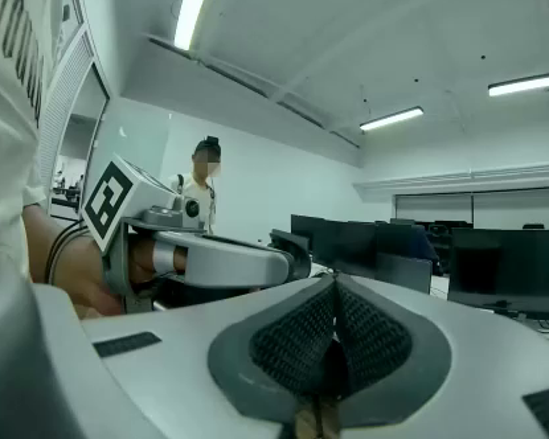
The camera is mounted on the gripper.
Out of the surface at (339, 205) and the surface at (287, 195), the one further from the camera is the surface at (339, 205).
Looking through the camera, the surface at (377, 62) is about 2.10 m away.
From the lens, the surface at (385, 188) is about 4.14 m away.
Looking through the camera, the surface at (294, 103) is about 3.82 m away.
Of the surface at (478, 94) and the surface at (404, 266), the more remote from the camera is the surface at (478, 94).
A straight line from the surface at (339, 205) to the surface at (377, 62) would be 3.04 m long.
